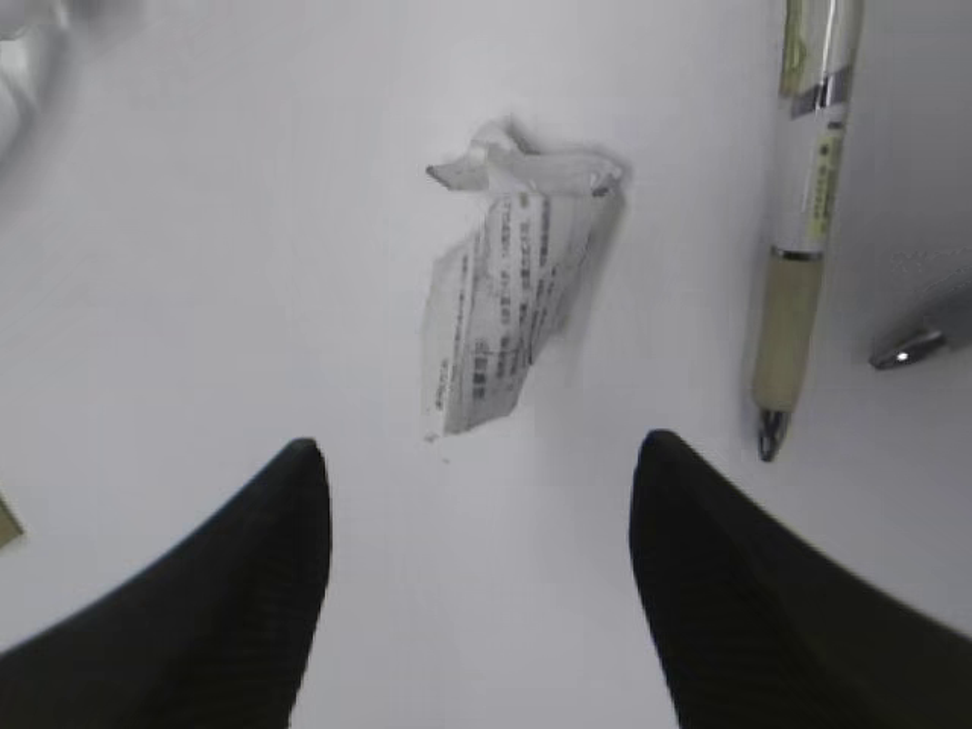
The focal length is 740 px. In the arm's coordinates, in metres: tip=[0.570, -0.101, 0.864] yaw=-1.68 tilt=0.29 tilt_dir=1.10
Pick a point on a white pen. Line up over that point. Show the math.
White pen: at (822, 44)
Spot straight below the gripper: (539, 373)
Error right in the picture ≈ 0.054 m
Error up in the picture ≈ 0.071 m
Picture right, in the arm's axes = (cos(yaw), sin(yaw)) = (cos(-1.68), sin(-1.68)) = (-0.109, -0.994)
Picture up, in the arm's axes = (-sin(yaw), cos(yaw)) = (0.994, -0.109)
Move = error right × picture right + error up × picture up = 0.054 × (-0.109, -0.994) + 0.071 × (0.994, -0.109) = (0.065, -0.061) m
Goal = tip + move = (0.570, -0.101) + (0.065, -0.061) = (0.635, -0.162) m
Distance to move = √(0.065² + (-0.061)²) = 0.089 m
Lined up before moving (within 0.02 m)? 0.089 ≥ 0.02, so no
